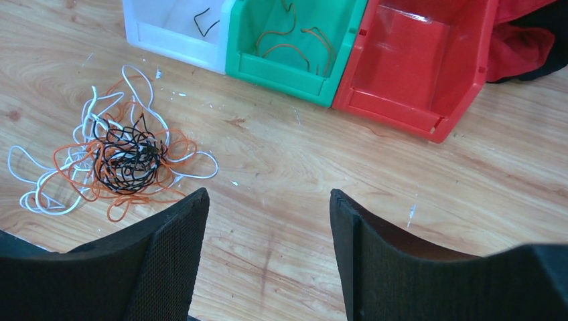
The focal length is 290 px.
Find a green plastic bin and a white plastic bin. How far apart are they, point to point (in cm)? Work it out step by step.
Green plastic bin: at (299, 73), depth ≈ 29.5 cm
White plastic bin: at (176, 36), depth ≈ 30.8 cm
Gap across the image ≈ 13.8 cm
Depth gap = 30.8 − 29.5 = 1.3 cm
Total distance = √(gap across the image² + depth gap²) = √(13.8² + 1.3²) = 13.9 cm
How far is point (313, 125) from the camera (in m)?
0.329
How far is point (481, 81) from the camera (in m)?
0.256
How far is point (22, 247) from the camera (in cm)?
30.1
